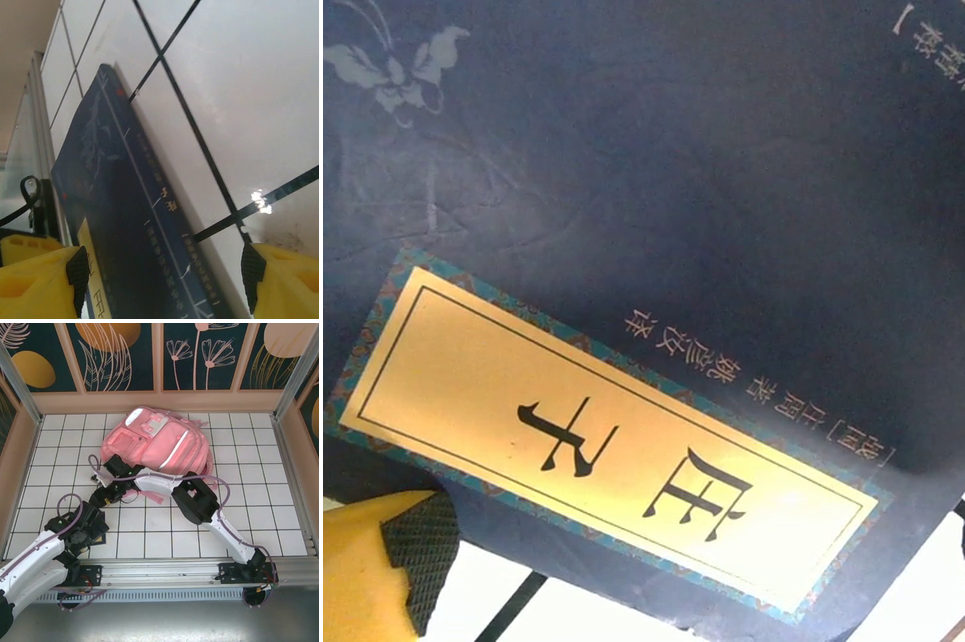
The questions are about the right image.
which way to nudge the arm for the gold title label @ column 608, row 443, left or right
left
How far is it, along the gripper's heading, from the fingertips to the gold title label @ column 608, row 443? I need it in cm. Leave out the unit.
0.6
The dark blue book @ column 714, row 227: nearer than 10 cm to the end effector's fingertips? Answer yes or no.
Yes
